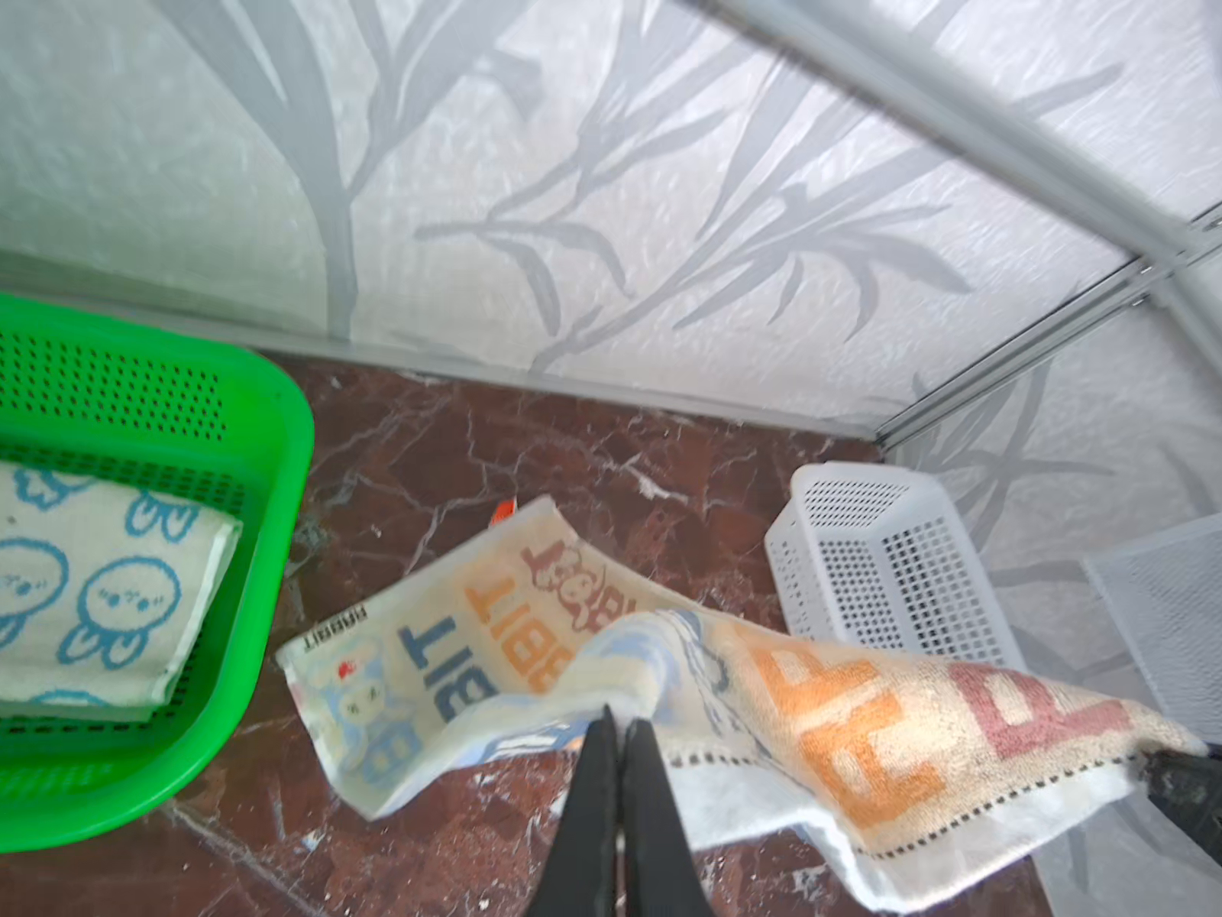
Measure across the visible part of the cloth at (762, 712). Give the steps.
Real size ≈ 45.9 cm
Edges: (309, 631), (1136, 780)
Size in pixels = √((1136 - 309)² + (780 - 631)²) = 840 px
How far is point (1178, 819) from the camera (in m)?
0.17
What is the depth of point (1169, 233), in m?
0.54
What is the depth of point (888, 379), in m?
0.77
